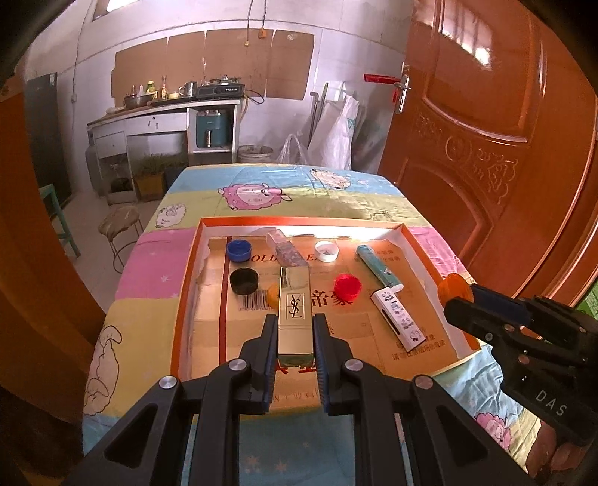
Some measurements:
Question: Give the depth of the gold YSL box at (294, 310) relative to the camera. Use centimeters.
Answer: 11.9 cm

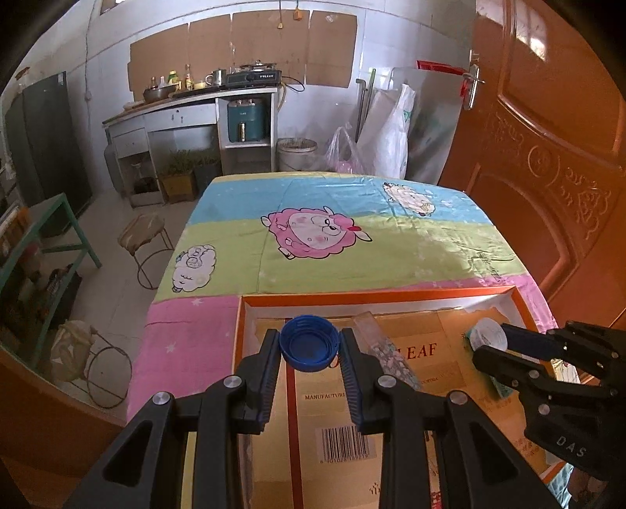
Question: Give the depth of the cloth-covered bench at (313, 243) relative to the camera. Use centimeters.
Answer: 28.0 cm

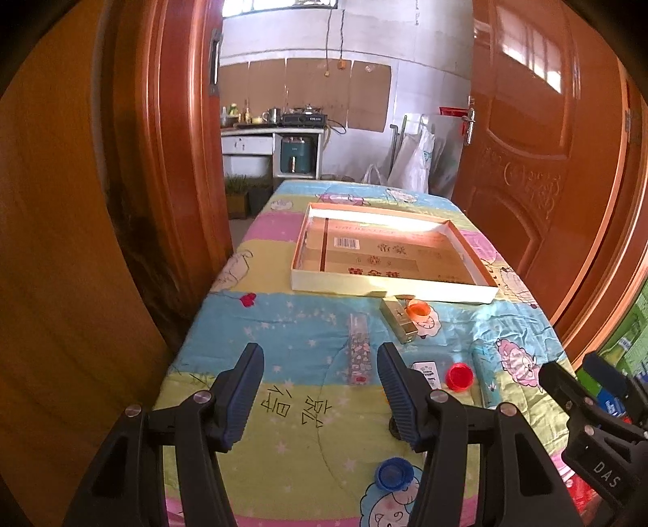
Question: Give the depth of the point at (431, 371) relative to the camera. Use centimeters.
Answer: 22.1 cm

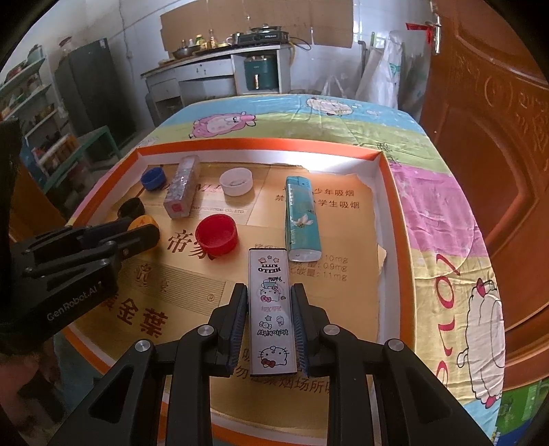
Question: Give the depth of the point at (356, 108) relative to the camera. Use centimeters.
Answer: 33.2 cm

